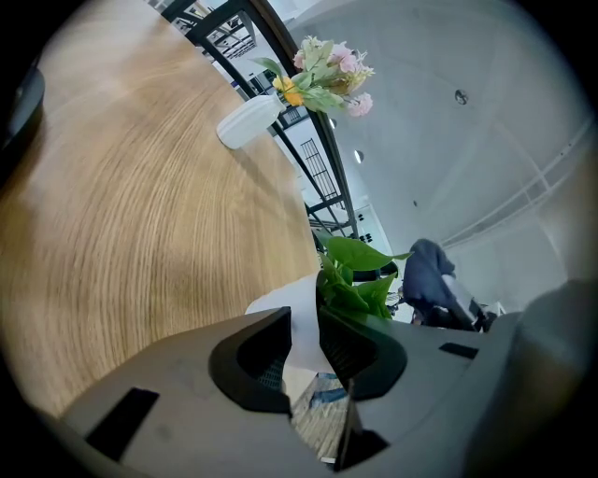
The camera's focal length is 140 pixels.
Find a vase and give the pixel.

(248, 122)

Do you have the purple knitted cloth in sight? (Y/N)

N.

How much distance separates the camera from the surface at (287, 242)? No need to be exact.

Roughly 33 centimeters from the viewpoint.

